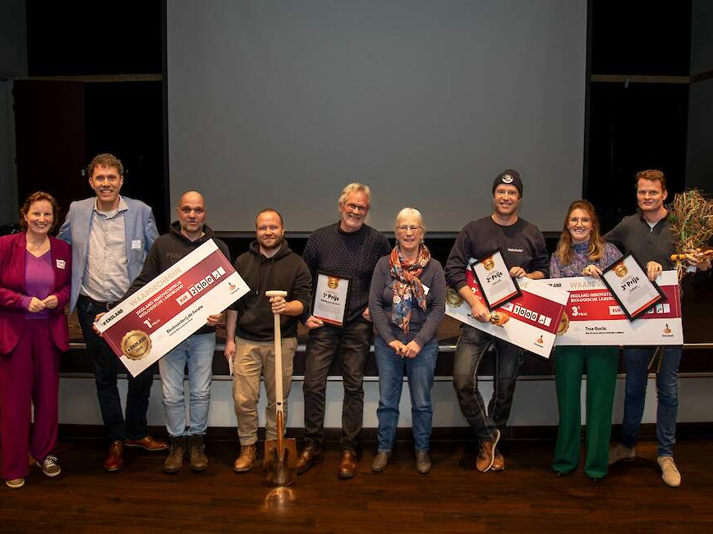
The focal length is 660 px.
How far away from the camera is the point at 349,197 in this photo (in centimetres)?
323

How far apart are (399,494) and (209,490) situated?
915mm

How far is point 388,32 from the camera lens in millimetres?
6275

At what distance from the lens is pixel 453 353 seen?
3.83 metres

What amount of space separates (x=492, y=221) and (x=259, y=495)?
1778mm

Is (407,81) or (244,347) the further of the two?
(407,81)

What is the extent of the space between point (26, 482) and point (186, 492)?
833 mm

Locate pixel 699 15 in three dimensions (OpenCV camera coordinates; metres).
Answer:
(4.40, -3.24, 8.45)

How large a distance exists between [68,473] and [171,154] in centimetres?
389

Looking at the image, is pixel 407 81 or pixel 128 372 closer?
pixel 128 372

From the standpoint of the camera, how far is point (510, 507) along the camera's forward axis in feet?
9.88

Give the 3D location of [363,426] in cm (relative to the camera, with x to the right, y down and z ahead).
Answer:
(4, 93, 384)

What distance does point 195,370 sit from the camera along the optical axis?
11.1ft

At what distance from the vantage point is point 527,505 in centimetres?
303

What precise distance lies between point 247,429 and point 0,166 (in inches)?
264

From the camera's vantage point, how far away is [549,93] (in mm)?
6381

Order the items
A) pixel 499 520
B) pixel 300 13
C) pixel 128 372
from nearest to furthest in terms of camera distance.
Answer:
pixel 499 520, pixel 128 372, pixel 300 13

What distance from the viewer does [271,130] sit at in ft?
21.3

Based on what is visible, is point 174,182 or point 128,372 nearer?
point 128,372

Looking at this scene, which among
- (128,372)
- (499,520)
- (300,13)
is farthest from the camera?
(300,13)

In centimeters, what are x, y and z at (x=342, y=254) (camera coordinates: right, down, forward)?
(-7, -6, 333)

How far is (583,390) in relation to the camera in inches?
153

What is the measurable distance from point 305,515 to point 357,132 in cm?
431
